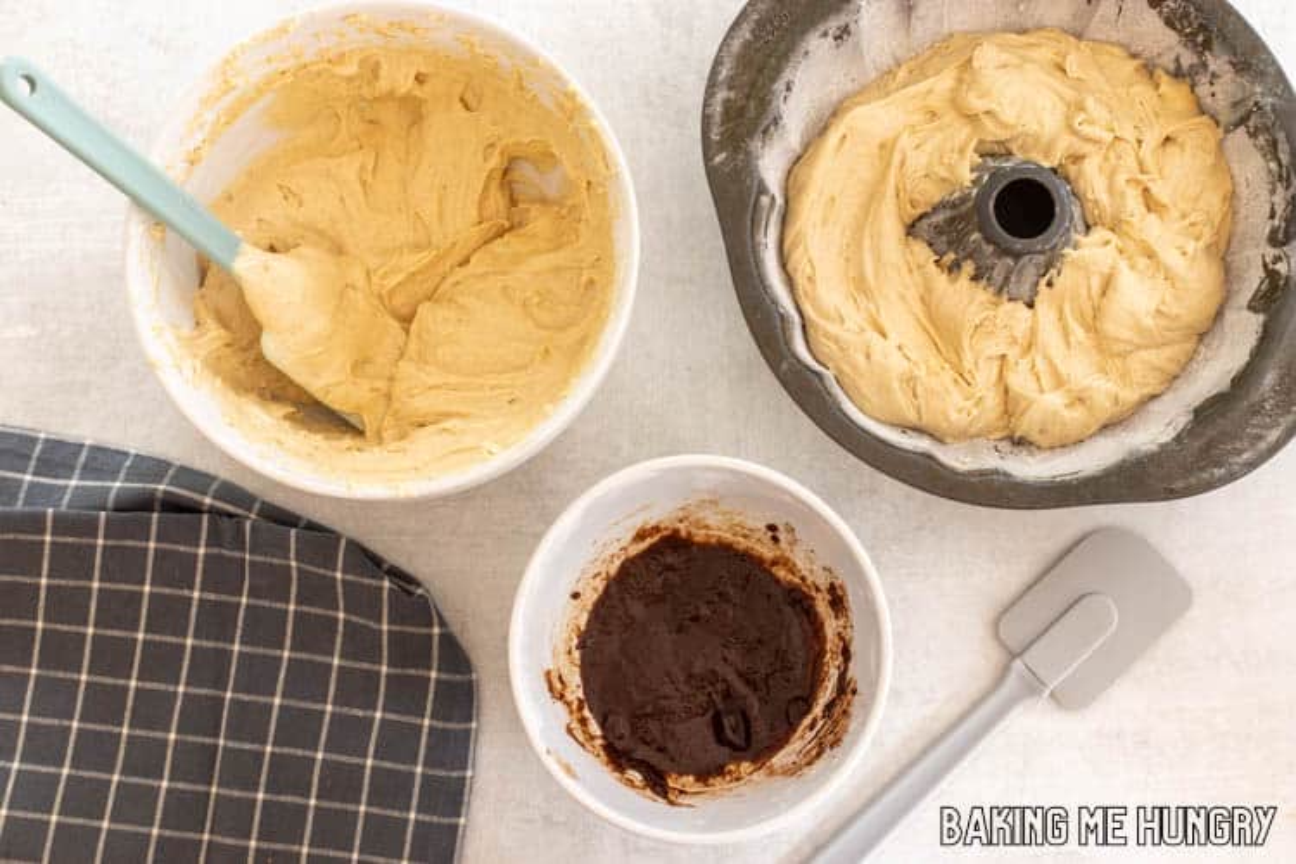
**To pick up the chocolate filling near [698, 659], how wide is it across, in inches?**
~3.8 inches

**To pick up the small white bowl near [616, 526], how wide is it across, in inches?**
~5.8 inches

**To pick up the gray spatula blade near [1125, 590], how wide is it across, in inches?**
~2.0 inches

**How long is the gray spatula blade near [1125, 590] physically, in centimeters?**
~7.3 centimeters

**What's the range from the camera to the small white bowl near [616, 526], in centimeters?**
~71.9 centimeters

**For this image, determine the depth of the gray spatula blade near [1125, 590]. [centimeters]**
~74.4 centimeters

